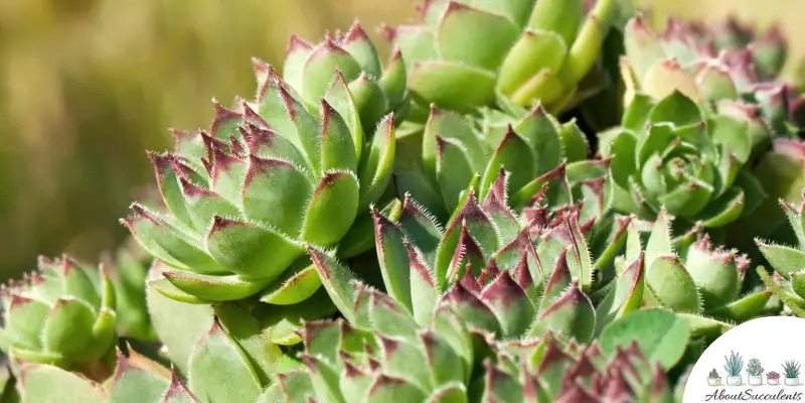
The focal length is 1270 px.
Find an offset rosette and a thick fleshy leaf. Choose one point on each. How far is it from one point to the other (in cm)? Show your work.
Offset rosette: at (264, 195), depth: about 25.0 cm
Thick fleshy leaf: at (215, 285), depth: about 25.4 cm
Difference in the image plane: about 2.1 cm
Depth difference = 25.4 - 25.0 = 0.4 cm
Straight-line distance = sqrt(difference in the image plane^2 + depth difference^2) = sqrt(2.1^2 + 0.4^2) = 2.1 cm
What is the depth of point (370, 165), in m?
0.270
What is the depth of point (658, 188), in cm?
29.1
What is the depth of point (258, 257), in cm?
25.1
